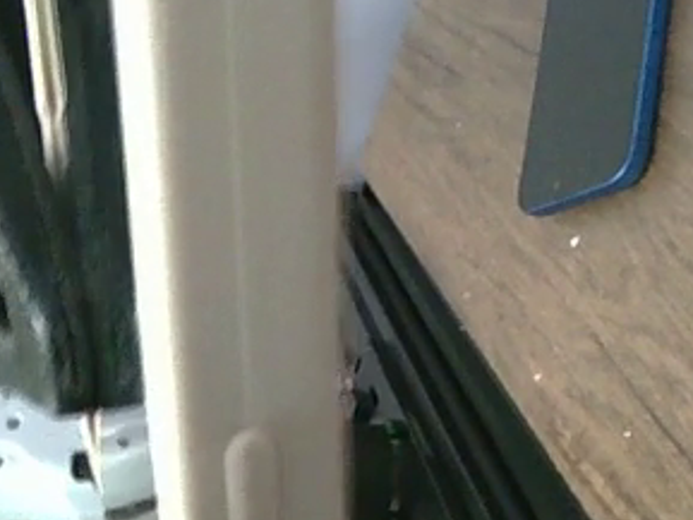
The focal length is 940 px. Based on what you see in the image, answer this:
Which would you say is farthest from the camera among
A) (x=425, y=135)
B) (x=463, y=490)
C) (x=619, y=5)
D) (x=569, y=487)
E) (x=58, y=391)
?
(x=425, y=135)

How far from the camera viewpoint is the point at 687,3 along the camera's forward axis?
0.35 meters

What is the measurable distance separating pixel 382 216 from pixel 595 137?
0.23 meters

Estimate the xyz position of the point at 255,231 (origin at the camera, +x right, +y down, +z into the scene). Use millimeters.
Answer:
(-5, -2, 56)

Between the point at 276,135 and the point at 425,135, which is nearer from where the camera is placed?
the point at 276,135

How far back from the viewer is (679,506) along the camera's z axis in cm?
28.5

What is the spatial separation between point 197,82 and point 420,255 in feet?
1.50

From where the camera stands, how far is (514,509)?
1.209 ft

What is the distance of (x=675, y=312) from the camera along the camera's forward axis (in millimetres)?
310

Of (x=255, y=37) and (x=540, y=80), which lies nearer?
(x=255, y=37)

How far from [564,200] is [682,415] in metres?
0.10

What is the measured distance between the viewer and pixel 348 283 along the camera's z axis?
0.60 metres

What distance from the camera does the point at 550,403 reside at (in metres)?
0.36

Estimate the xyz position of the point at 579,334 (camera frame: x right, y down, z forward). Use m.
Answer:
(0.087, 0.029, 0.357)

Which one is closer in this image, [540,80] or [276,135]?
[276,135]

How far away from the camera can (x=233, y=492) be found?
0.06m

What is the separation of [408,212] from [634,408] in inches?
9.54

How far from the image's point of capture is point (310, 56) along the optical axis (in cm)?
5.5

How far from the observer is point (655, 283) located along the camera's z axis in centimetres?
32.3

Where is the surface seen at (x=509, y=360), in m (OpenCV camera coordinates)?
(0.068, 0.043, 0.398)

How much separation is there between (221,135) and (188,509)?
0.02 meters

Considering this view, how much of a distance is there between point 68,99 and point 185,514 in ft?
0.25

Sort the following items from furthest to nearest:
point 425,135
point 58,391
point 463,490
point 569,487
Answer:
1. point 425,135
2. point 463,490
3. point 569,487
4. point 58,391
